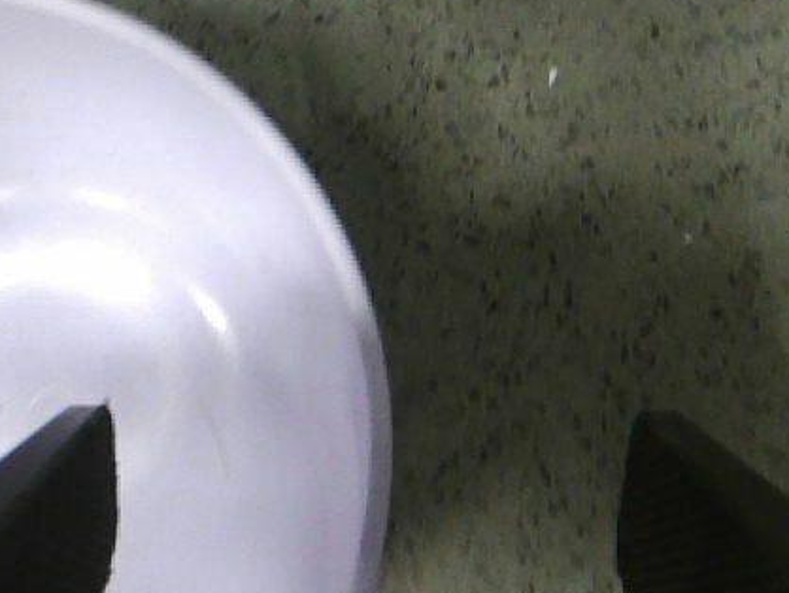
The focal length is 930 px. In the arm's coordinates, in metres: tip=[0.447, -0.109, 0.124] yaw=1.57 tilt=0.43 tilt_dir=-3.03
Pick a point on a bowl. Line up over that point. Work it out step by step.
Bowl: at (40, 216)
Going straight down, the gripper lands at: (377, 461)
Offset right in the image ≈ -0.067 m
Offset up in the image ≈ 0.038 m
Image right, in the arm's axes = (cos(yaw), sin(yaw)) = (cos(1.57), sin(1.57)) = (0.001, 1.000)
Image up, in the arm's axes = (-sin(yaw), cos(yaw)) = (-1.000, 0.001)
Move = offset right · image right + offset up · image up = -0.067 · (0.001, 1.000) + 0.038 · (-1.000, 0.001) = (-0.038, -0.067) m
New position = tip + move = (0.447, -0.109) + (-0.038, -0.067) = (0.409, -0.176) m
Distance to move = √((-0.038)² + (-0.067)²) = 0.077 m
Lined up already (within 0.02 m)? 0.077 ≥ 0.02, so no
